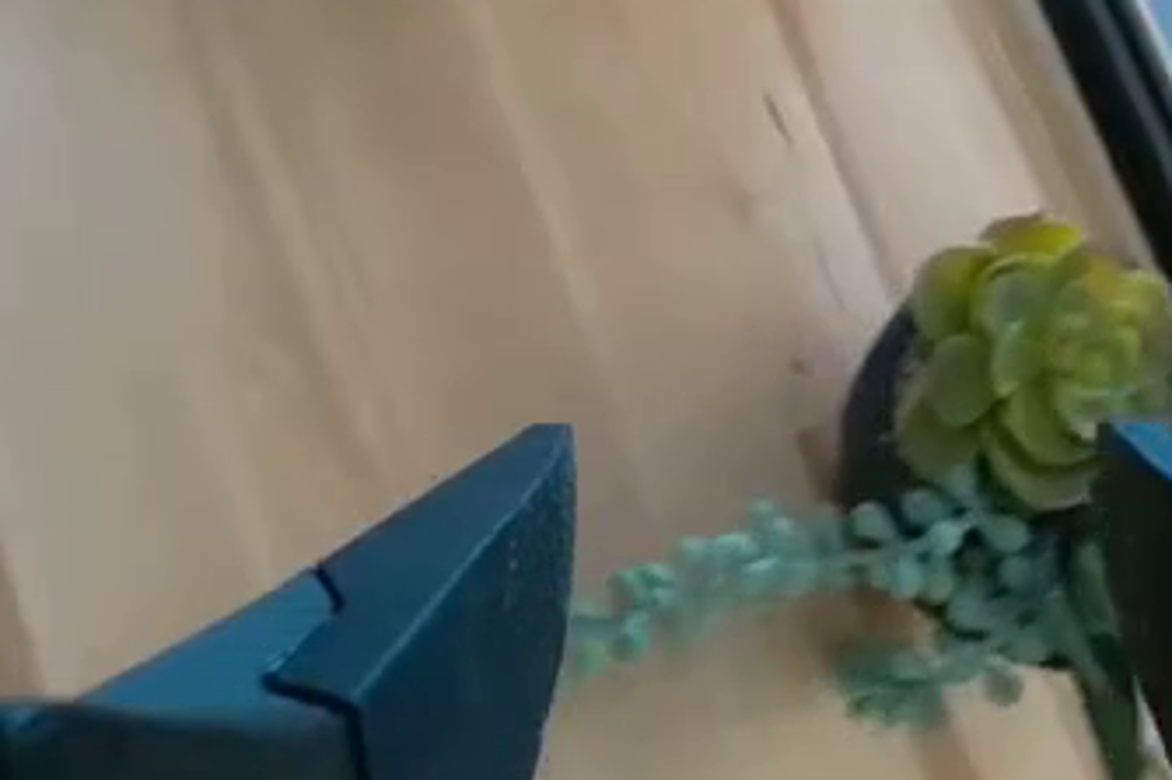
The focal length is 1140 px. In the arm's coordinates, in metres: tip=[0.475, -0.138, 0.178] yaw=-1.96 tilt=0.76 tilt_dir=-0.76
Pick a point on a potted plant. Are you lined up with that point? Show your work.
Potted plant: at (1040, 344)
Spot straight below the gripper: (538, 584)
Gap right in the image ≈ 0.097 m
Gap up in the image ≈ 0.050 m
Image right, in the arm's axes = (cos(yaw), sin(yaw)) = (cos(-1.96), sin(-1.96)) = (-0.379, -0.925)
Image up, in the arm's axes = (-sin(yaw), cos(yaw)) = (0.925, -0.379)
Move = gap right × image right + gap up × image up = 0.097 × (-0.379, -0.925) + 0.050 × (0.925, -0.379) = (0.009, -0.109) m
Goal = tip + move = (0.475, -0.138) + (0.009, -0.109) = (0.484, -0.247) m
Length of the move = √(0.009² + (-0.109)²) = 0.109 m
Lined up (within 0.02 m)? 0.109 ≥ 0.02, so no
